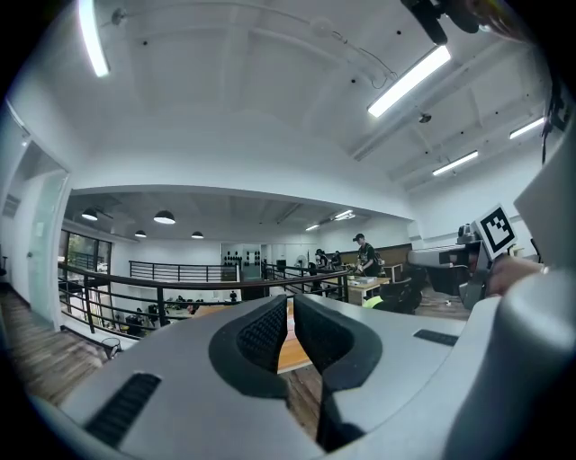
how far away is the point at 366,171 from the camera in this shot
(in feet)
=> About 9.4 feet.
Camera distance of the point at 308,189, in feet?
=> About 6.7 feet.
Is the point at 196,176 further back in the scene than the point at 310,185?
=> No.
which one is more distant the point at 390,226 or the point at 303,121
=> The point at 390,226.
Estimate, in the real 3D scene, the distance from the point at 196,176 to the point at 310,185. (in feet)
=> About 5.3 feet.
I want to know how far the point at 303,121 is from the point at 366,171. (in feet)
=> About 6.0 feet.
